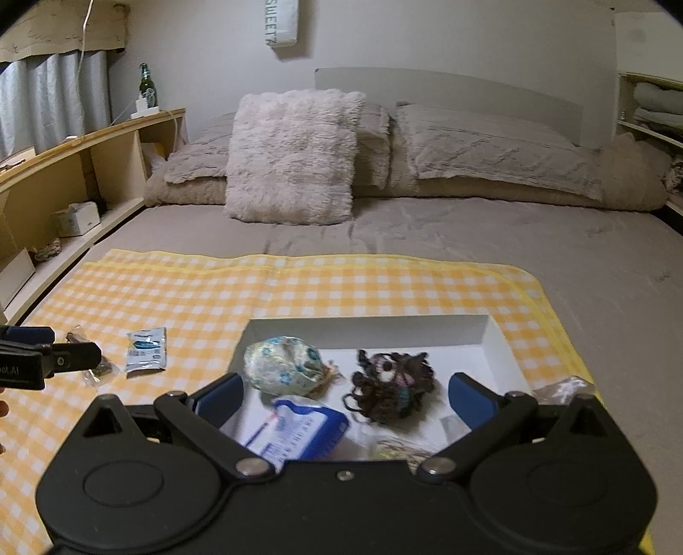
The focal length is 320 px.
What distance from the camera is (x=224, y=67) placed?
0.941 metres

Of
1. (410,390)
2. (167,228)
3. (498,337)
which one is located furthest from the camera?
(167,228)

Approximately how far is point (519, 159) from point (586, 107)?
701mm

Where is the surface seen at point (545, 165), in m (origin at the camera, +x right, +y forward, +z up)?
(0.621, 0.802, 0.412)

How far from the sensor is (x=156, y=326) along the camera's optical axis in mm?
455

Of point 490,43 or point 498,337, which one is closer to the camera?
point 498,337

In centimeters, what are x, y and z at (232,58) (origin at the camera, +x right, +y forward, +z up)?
(-45.5, 92.0, 92.6)

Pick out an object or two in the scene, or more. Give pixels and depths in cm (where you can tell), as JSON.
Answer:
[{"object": "blue-and-white tissue pack", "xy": [305, 431], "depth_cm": 24.4}, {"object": "floral fabric pouch", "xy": [281, 364], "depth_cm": 33.6}, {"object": "shaggy pale cushion", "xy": [295, 162], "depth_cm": 70.5}, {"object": "grey-brown bed", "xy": [469, 238], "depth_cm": 66.6}, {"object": "wooden shelf", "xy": [86, 170]}, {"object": "green bottle", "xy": [146, 87], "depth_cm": 89.6}]

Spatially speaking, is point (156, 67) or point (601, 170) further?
point (156, 67)

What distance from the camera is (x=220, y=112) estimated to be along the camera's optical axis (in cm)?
105.9

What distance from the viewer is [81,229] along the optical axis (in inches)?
26.52

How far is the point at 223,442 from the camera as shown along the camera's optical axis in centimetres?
6.2

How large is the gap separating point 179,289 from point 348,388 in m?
0.386

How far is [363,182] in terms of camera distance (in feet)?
2.740

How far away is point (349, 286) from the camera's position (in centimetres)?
53.1

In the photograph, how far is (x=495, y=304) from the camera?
48.2 cm

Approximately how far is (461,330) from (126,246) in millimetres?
791

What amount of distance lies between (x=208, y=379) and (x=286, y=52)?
1164 millimetres
